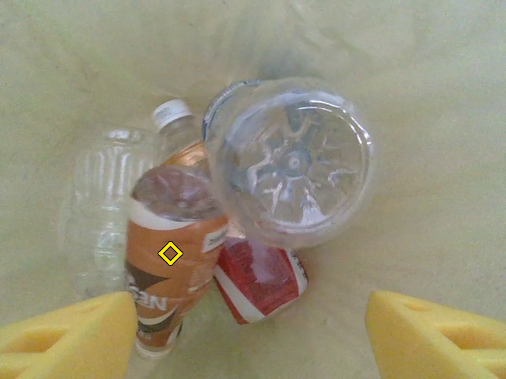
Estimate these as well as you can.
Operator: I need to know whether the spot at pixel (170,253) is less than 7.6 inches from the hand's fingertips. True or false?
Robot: true
